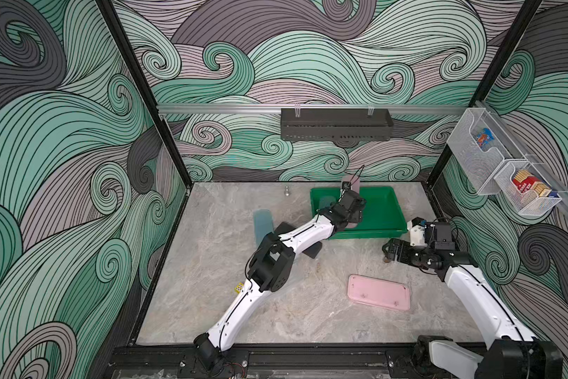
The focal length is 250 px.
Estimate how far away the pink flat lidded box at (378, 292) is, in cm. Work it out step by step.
True size ≈ 21.3 cm
Edge pixels: (346, 286), (410, 298)
Apparent size = sqrt((410 - 346)^2 + (298 - 286)^2) = 65 px
Distance from the camera = focal length * true size / apparent size = 250 * 21.3 / 65 = 81.9 cm
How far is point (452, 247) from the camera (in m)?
0.64
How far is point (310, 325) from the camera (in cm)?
82.4
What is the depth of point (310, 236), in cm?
68.2
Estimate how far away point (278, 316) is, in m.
0.84
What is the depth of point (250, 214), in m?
1.12
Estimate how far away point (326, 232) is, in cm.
73.0
